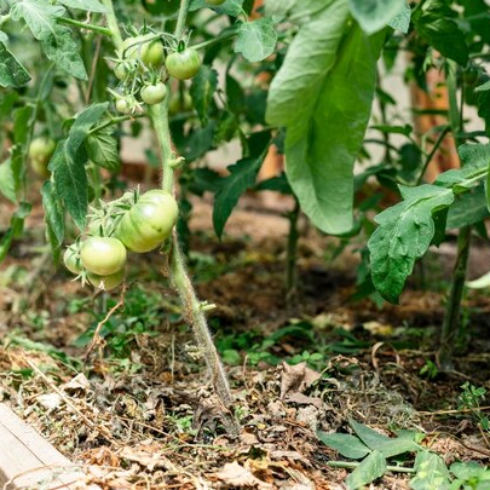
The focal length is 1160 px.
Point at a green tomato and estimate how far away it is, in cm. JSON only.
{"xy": [148, 222], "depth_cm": 105.0}
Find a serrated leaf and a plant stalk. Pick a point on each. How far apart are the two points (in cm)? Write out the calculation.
Serrated leaf: at (404, 237), depth ≈ 105.7 cm
Plant stalk: at (179, 265), depth ≈ 111.4 cm
Gap across the image ≈ 20.6 cm
Depth gap = 111.4 - 105.7 = 5.7 cm
Straight-line distance = √(gap across the image² + depth gap²) = √(20.6² + 5.7²) = 21.4 cm
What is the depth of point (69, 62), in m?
1.104
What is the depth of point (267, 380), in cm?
126.2
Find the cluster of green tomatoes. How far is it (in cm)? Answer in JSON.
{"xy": [121, 236], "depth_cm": 108.6}
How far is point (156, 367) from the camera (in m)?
1.321
